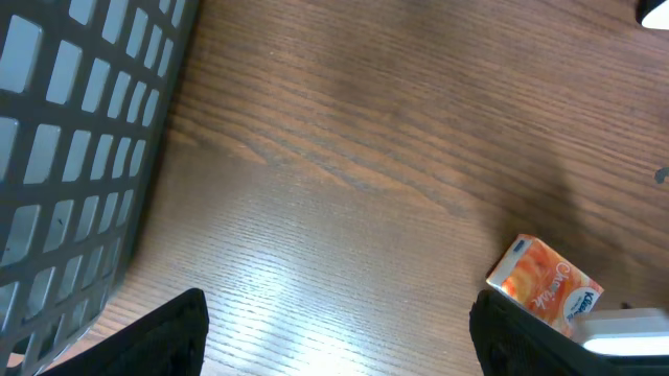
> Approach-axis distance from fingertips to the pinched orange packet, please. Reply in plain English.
For the fingertips to be even with the pinched orange packet, the arm must advance 13.9 centimetres.
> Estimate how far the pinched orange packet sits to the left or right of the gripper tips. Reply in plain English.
Laterally, the pinched orange packet lies away from the gripper tips by 15.9 centimetres right.
